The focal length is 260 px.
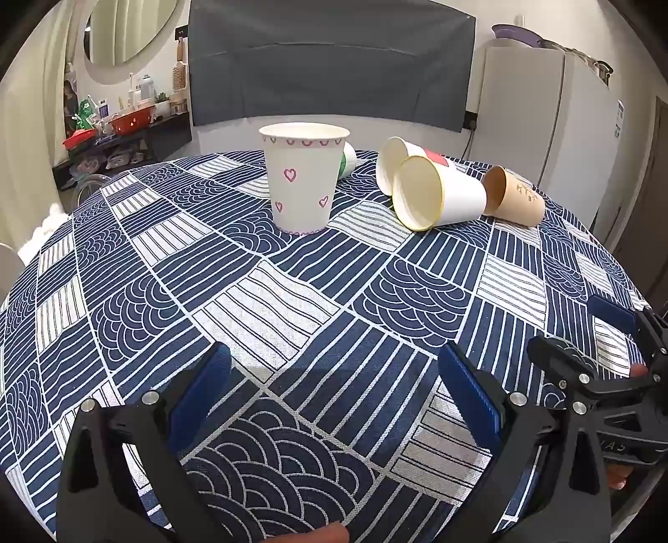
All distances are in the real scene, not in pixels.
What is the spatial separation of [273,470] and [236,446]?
2.1 cm

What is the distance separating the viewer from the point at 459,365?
90mm

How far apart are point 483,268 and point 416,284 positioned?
0.258ft

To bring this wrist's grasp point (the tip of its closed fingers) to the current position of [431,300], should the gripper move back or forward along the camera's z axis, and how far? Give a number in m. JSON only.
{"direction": "forward", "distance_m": 0.045}

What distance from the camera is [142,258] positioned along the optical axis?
0.19m

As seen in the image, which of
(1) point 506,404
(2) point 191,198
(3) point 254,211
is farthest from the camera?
(2) point 191,198

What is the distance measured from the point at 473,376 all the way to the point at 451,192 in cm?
17.5

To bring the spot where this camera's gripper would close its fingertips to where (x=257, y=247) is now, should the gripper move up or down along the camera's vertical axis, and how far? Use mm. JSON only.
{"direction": "up", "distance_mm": 56}

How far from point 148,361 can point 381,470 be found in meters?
0.14

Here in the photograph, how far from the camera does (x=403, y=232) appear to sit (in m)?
0.24

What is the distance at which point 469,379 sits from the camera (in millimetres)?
80

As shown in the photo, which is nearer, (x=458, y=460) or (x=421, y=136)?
(x=458, y=460)

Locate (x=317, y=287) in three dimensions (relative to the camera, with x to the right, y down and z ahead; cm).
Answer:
(-1.0, 1.0, 17.9)

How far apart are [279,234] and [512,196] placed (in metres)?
0.27

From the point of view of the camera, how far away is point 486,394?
6.9 cm

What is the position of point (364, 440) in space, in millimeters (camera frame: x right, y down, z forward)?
(15, 80, 104)

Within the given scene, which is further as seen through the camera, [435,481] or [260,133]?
[260,133]

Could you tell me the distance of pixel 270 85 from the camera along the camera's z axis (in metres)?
0.76

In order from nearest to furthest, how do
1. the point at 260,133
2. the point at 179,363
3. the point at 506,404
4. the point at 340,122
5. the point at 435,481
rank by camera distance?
1. the point at 506,404
2. the point at 435,481
3. the point at 179,363
4. the point at 260,133
5. the point at 340,122

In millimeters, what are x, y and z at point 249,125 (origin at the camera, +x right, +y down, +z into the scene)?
(-333, -584, 864)

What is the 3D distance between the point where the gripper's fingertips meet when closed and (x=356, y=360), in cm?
2.1

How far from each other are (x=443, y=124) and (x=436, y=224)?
0.98 metres

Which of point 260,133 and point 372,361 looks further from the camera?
point 260,133

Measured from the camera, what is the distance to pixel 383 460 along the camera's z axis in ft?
0.31

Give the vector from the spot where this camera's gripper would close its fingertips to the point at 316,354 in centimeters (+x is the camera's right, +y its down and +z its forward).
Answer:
(-0.9, 1.1, 0.9)

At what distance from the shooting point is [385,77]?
30.19 inches

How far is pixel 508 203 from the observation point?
25.2 centimetres
